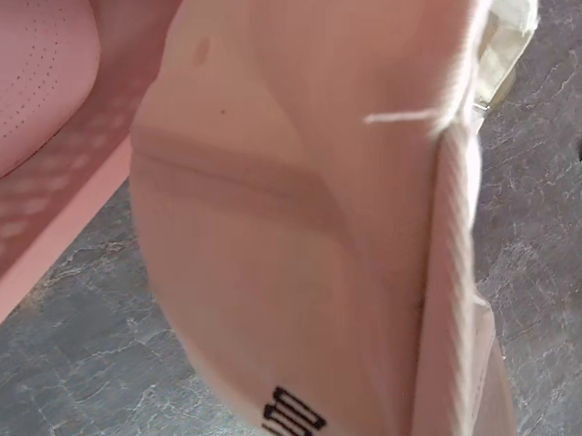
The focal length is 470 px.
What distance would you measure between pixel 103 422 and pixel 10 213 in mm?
124

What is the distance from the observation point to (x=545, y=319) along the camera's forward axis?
45.1 cm

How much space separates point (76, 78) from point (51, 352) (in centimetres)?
14.6

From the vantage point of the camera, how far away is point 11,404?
12.25 inches

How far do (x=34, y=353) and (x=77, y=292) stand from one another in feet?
0.117

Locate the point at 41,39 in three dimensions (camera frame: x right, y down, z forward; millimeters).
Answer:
(-128, -92, 301)

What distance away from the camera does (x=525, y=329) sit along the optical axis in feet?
1.441

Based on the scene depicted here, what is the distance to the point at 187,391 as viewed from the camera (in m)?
0.339

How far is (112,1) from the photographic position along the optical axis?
335 millimetres

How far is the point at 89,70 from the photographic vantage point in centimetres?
30.5

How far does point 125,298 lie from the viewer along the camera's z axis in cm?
33.1

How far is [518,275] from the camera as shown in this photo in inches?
17.39

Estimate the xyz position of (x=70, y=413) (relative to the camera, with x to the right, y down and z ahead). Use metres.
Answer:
(-0.119, 0.105, 0.319)

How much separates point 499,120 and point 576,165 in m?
0.125

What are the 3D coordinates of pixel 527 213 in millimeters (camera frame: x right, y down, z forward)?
(245, -5, 452)

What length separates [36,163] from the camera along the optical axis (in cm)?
32.0

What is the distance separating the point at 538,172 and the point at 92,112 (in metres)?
0.400
